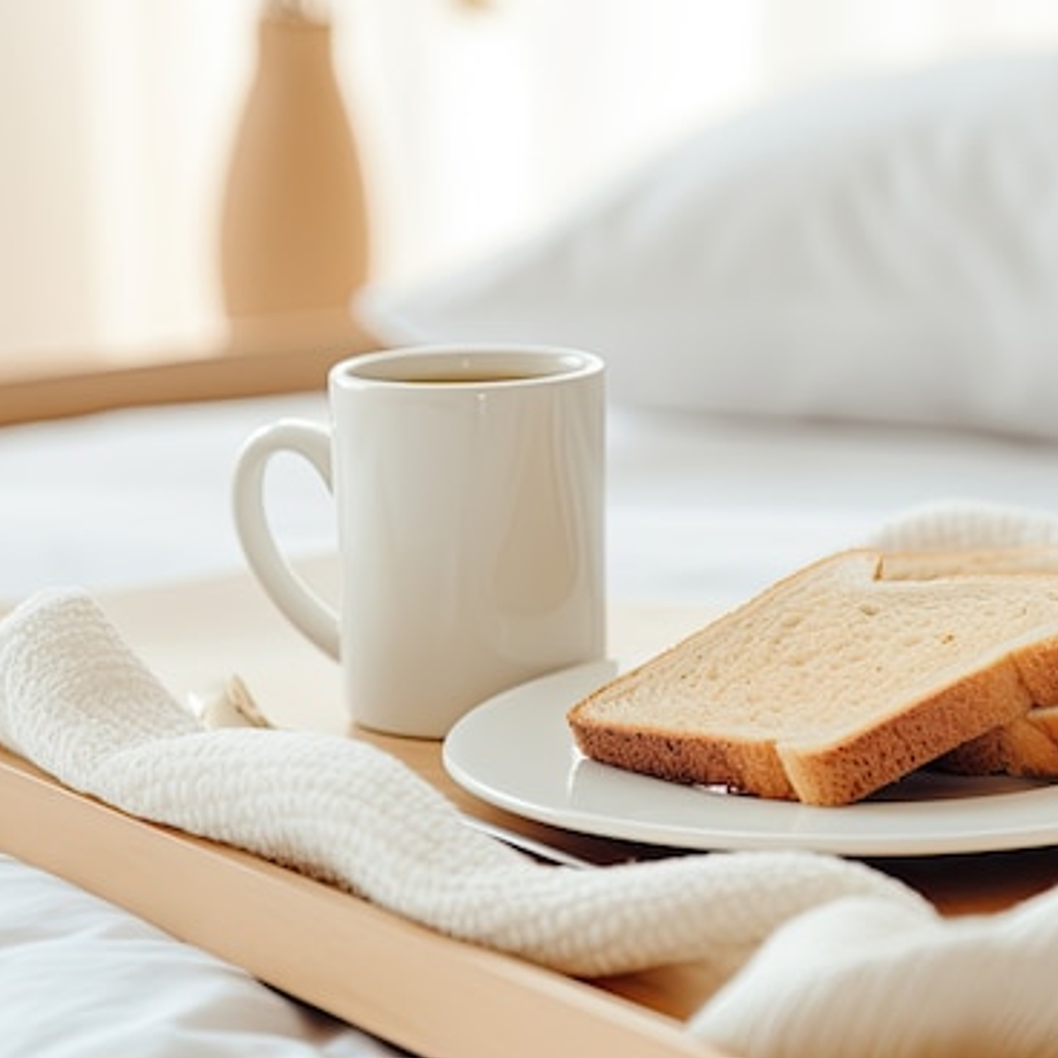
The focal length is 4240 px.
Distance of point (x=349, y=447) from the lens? 115.5 cm
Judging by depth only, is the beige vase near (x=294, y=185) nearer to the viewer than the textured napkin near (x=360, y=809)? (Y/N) N
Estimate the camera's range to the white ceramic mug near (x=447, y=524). 114.5 cm
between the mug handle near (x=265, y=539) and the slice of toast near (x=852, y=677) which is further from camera the mug handle
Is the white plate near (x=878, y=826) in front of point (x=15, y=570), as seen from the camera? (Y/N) Y
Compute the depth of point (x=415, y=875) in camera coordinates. 95.4 cm
